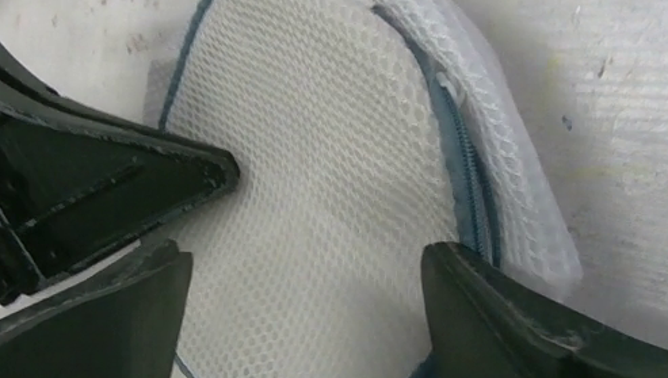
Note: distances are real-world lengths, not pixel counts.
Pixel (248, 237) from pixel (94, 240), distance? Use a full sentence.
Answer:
Measured point to point, pixel (248, 237) and pixel (94, 240) are 5.7 centimetres apart.
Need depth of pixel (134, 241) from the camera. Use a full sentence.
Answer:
The photo places pixel (134, 241) at a depth of 23.3 centimetres.
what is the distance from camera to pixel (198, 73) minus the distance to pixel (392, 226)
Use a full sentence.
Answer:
The depth of pixel (198, 73) exceeds that of pixel (392, 226) by 6.0 centimetres.
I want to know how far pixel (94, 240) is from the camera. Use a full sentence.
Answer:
Relative to the camera, pixel (94, 240) sits at a depth of 21.5 centimetres.
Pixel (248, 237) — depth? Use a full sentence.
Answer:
Looking through the camera, pixel (248, 237) is about 22.1 centimetres away.
